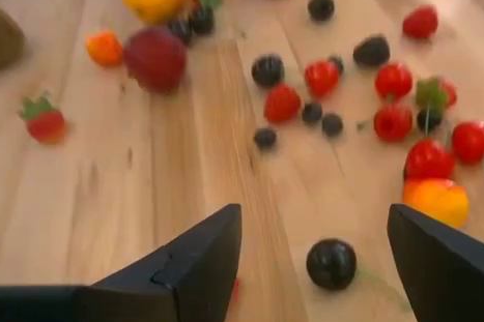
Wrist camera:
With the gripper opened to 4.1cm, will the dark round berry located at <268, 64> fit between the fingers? Yes.
